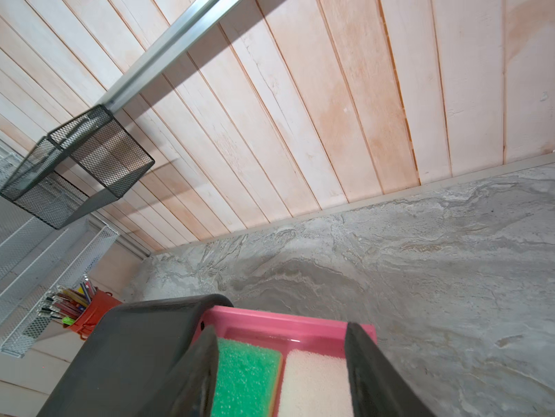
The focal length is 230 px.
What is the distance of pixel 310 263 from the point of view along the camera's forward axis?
1.420 ft

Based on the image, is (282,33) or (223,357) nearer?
(223,357)

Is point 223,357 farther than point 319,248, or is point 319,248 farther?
point 319,248

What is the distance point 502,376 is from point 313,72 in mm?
409

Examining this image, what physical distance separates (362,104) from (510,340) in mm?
329

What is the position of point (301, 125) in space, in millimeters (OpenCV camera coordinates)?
(45, -142, 426)

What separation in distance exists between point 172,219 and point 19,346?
414 mm

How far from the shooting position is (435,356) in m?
0.252

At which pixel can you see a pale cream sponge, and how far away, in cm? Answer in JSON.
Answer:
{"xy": [315, 383], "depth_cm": 19.1}

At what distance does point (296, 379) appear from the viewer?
0.199 metres

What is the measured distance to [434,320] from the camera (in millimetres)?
272

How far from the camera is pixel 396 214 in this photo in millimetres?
393

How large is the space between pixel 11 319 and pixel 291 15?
2.721 ft

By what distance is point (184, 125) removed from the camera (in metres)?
0.496

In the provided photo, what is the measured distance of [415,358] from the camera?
0.857ft

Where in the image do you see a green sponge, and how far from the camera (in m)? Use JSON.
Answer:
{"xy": [246, 375], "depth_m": 0.212}

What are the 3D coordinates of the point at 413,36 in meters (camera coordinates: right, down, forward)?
(0.179, -0.210, 0.296)

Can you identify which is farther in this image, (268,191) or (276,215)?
(276,215)

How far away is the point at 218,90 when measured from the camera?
0.427 metres
